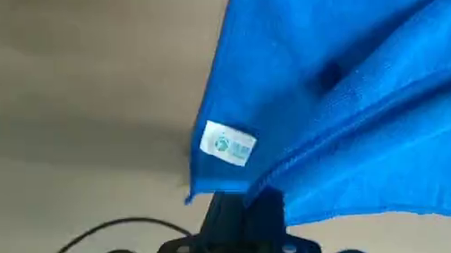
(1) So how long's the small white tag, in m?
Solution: 0.036 m
